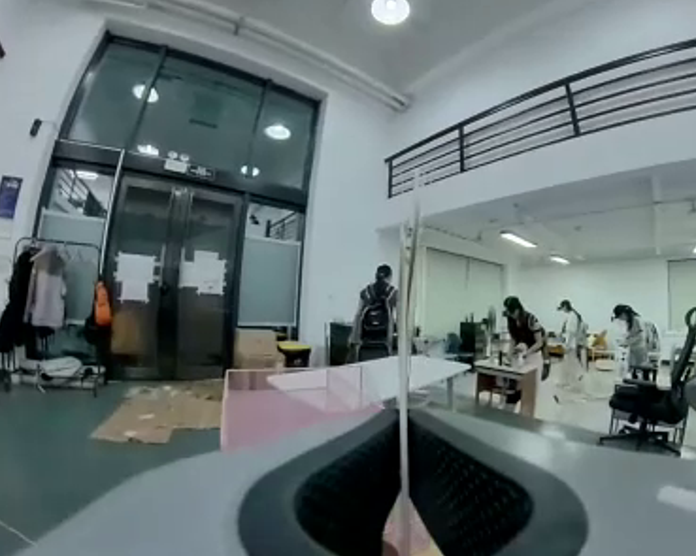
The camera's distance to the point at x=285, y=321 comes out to 4.16 metres.
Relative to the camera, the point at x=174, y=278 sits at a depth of 3.38 metres.
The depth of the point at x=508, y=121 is 2.85 metres.
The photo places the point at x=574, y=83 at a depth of 2.11 metres.
